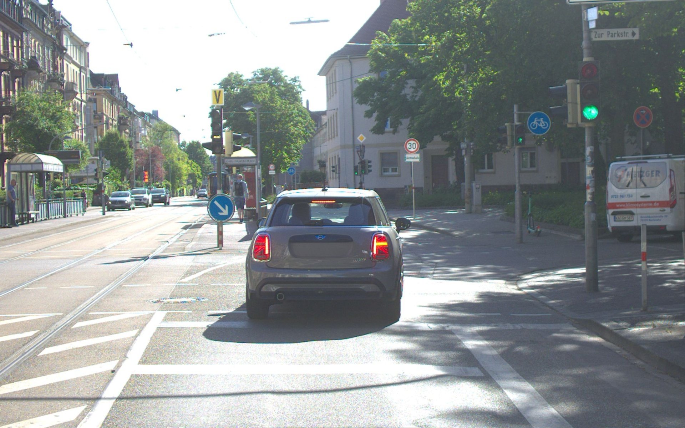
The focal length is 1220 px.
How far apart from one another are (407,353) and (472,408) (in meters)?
2.70

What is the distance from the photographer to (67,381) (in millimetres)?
9320

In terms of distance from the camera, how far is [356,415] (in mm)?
8202

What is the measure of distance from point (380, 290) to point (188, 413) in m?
4.75

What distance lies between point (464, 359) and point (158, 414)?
137 inches

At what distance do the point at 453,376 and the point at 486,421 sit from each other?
1783mm

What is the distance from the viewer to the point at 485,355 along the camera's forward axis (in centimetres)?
1105

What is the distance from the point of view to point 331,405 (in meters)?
8.48

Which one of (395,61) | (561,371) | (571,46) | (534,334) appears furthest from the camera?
(395,61)

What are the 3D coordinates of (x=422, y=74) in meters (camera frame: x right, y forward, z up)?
(5.17, 76.63, 8.44)

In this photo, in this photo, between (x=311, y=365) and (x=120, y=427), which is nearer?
(x=120, y=427)

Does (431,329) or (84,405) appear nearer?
(84,405)

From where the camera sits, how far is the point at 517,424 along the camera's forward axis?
8.11 meters

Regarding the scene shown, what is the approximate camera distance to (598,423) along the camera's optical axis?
312 inches

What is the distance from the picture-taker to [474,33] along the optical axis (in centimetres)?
3788

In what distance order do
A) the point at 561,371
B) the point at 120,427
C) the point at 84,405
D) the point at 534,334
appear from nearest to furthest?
1. the point at 120,427
2. the point at 84,405
3. the point at 561,371
4. the point at 534,334

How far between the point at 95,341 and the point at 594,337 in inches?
194

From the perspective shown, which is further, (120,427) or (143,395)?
(143,395)

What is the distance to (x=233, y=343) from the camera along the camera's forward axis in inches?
458

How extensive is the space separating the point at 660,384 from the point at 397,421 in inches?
104

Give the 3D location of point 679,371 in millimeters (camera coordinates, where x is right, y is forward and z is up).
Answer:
(2766, 9981, -1312)

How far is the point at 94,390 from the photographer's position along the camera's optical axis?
8988 mm

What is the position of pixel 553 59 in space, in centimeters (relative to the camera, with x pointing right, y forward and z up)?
(665, 3808, 464)
